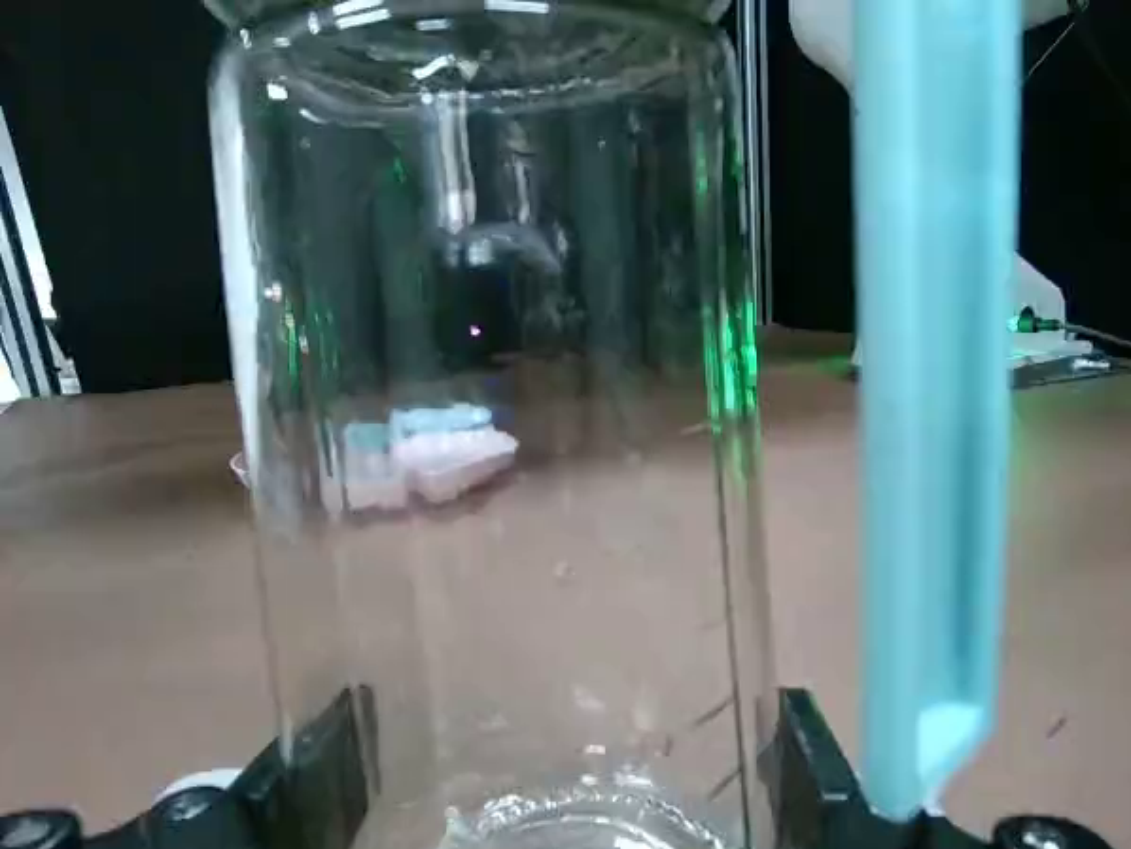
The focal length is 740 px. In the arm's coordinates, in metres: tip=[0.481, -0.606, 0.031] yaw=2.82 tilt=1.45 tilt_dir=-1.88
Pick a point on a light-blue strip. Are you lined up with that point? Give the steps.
Light-blue strip: at (927, 379)
Spot straight below the gripper: (585, 834)
Gap right in the image ~ 0.055 m
Gap up in the image ~ -0.048 m (measured in the arm's xy plane; from this camera angle, the point appears above the landing spot)
Image right, in the arm's axes = (cos(yaw), sin(yaw)) = (cos(2.82), sin(2.82)) = (-0.949, 0.316)
Image up, in the arm's axes = (-sin(yaw), cos(yaw)) = (-0.316, -0.949)
Move = gap right * image right + gap up * image up = 0.055 * (-0.949, 0.316) + (-0.048) * (-0.316, -0.949) = (-0.037, 0.063) m
Goal = tip + move = (0.481, -0.606) + (-0.037, 0.063) = (0.444, -0.543) m
Length of the move = sqrt((-0.037)**2 + 0.063**2) = 0.073 m
Lined up (within 0.02 m)? 0.073 >= 0.02, so no
